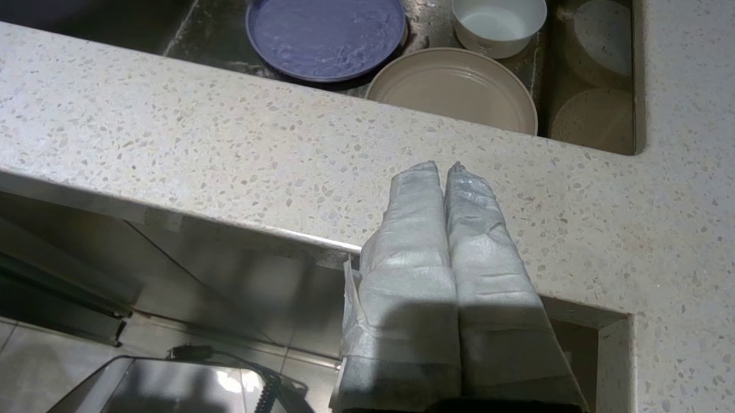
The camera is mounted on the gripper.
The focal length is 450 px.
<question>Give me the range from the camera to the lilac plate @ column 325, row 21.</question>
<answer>~57.7 cm</answer>
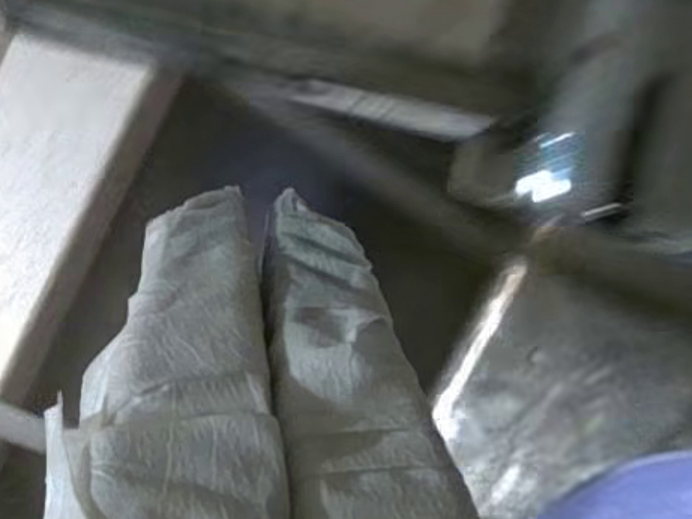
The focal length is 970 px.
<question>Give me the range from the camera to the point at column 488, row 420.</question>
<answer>~45.6 cm</answer>
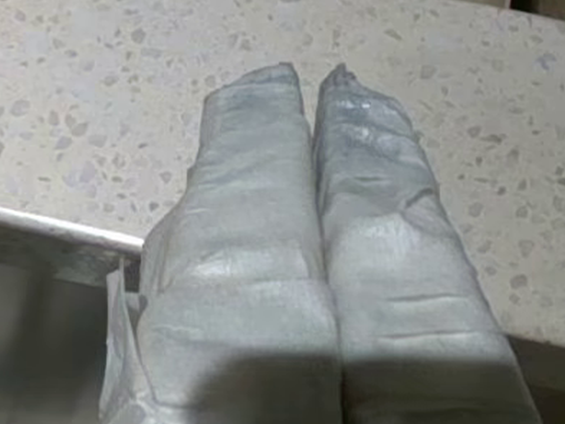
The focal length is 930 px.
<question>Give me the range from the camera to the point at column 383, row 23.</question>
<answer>~26.3 cm</answer>
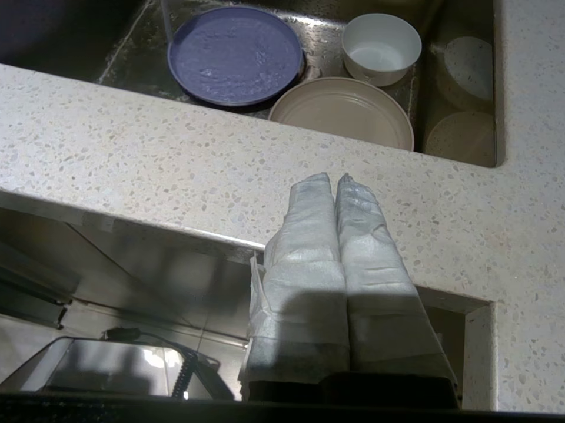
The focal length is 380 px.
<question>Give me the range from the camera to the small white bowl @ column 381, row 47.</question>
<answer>~59.6 cm</answer>
